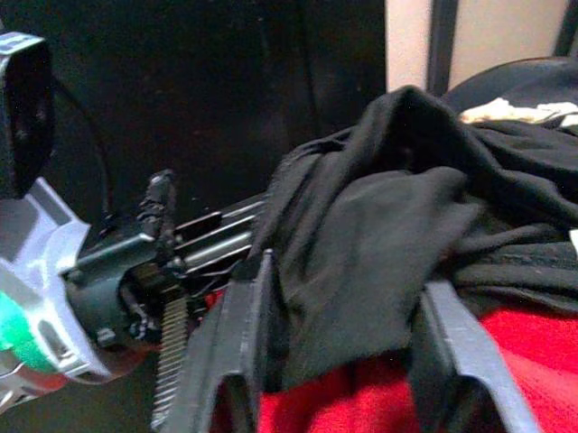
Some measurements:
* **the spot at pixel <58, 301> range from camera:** 0.111 meters
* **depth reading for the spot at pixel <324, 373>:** 0.083 meters
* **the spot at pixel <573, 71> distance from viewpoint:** 0.290 meters
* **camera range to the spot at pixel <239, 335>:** 0.070 meters
